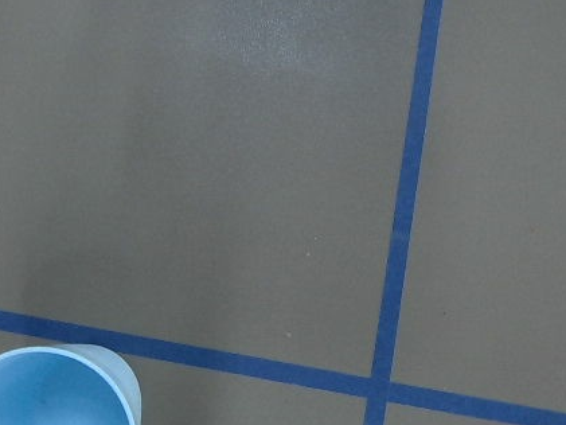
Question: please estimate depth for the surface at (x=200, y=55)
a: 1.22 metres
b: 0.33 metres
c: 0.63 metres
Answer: b: 0.33 metres

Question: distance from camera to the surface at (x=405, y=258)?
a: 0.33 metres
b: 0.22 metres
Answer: a: 0.33 metres

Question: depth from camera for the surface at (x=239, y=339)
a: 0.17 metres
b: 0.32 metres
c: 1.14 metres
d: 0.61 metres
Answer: b: 0.32 metres

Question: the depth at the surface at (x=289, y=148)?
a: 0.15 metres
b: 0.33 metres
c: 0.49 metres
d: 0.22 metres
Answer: b: 0.33 metres

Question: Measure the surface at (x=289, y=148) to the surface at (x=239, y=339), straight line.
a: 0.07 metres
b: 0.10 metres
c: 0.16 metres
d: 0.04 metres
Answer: b: 0.10 metres

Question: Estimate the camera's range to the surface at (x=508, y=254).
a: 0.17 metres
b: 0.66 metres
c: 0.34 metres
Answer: c: 0.34 metres

